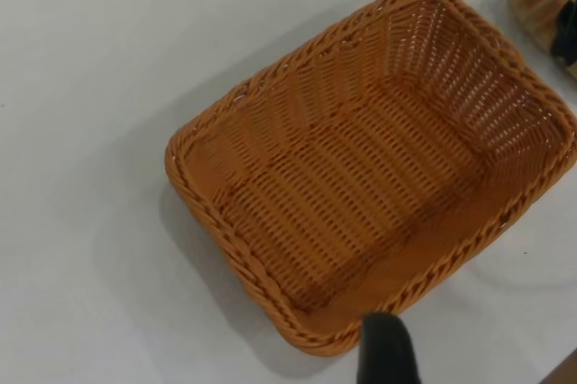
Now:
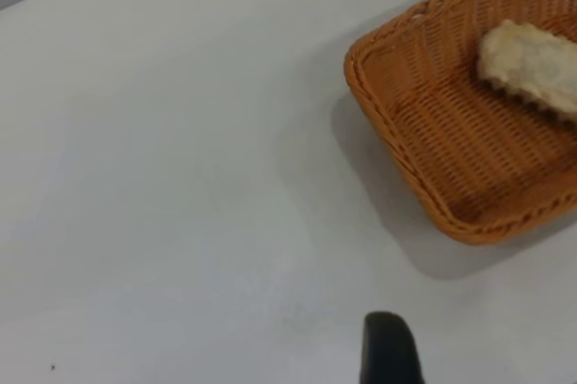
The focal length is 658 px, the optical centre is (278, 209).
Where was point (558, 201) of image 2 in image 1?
[406, 293]
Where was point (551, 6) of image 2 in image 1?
[372, 70]
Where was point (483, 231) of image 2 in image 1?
[336, 339]
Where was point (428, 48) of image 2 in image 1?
[255, 128]
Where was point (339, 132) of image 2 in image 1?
[169, 223]
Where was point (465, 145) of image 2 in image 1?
[305, 225]
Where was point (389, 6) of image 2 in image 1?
[207, 74]
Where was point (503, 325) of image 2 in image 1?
out of view
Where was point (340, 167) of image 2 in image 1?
[175, 263]
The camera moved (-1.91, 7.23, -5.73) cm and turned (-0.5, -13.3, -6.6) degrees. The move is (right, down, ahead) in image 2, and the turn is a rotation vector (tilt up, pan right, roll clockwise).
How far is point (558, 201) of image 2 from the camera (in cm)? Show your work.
Match in image 1: (406, 293)
Lens distortion: small
With the camera's turn undone = (406, 293) rotated by (0.5, 13.3, 6.6) degrees = (563, 318)
Disparity in y = 318 - 201 = 117 px
Pixels from centre = 318 - 209 = 109 px
Depth = (focal length × move down - pixels from centre × move ahead) / disparity = (658 × 7.23 - 109 × (-5.73)) / 117 = (4757.34 - (-624.57)) / 117 = 5381.91 / 117 = 46.0 cm
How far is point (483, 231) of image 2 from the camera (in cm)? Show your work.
Match in image 1: (336, 339)
Lens distortion: small
With the camera's turn undone = (336, 339) rotated by (0.5, 13.3, 6.6) degrees = (479, 354)
Disparity in y = 354 - 231 = 123 px
Pixels from centre = 354 - 209 = 145 px
Depth = (focal length × move down - pixels from centre × move ahead) / disparity = (658 × 7.23 - 145 × (-5.73)) / 123 = (4757.34 - (-830.85)) / 123 = 5588.19 / 123 = 45.4 cm
